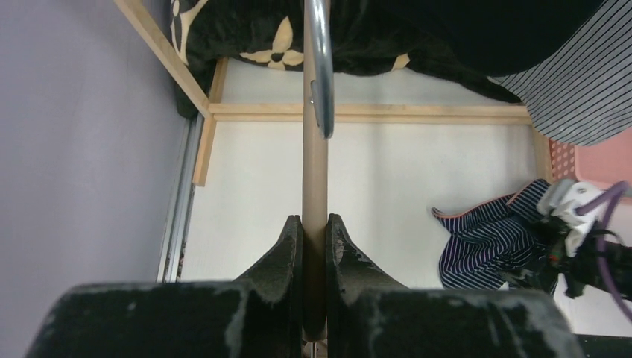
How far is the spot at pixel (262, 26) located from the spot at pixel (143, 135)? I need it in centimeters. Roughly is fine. ~26 cm
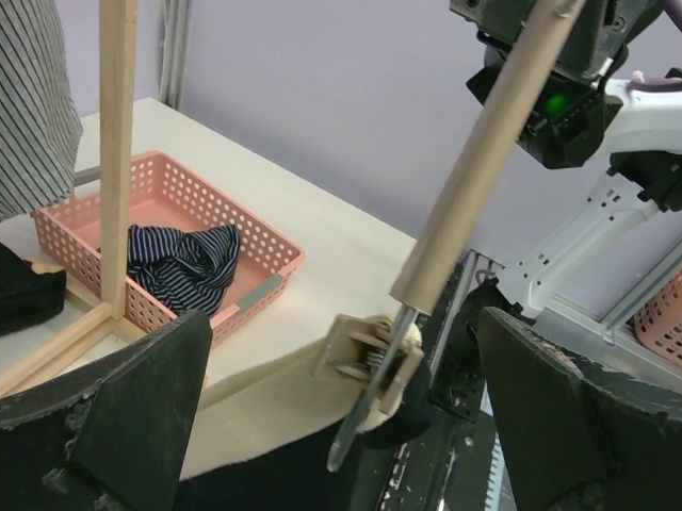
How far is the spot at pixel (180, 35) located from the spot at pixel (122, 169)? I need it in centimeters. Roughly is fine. ~65 cm
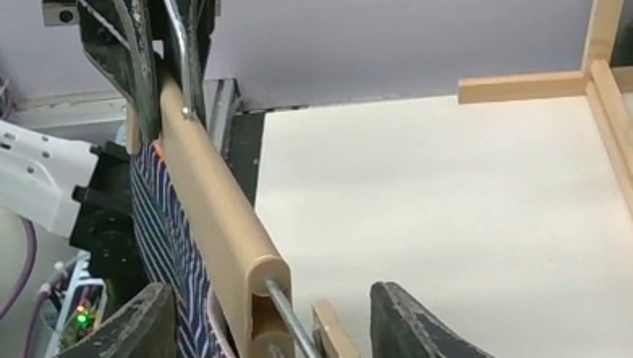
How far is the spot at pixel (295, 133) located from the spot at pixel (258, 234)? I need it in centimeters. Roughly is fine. ~62 cm
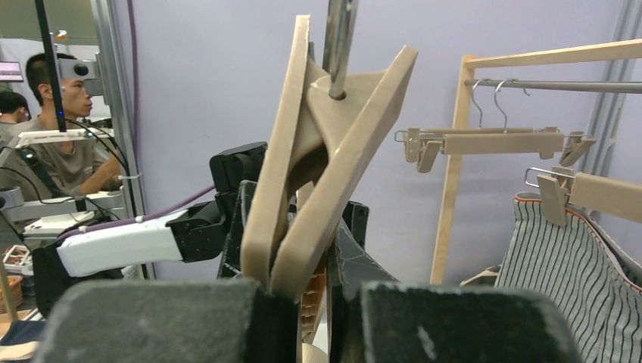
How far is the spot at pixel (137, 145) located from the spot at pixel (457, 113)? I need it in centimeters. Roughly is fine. ~67 cm
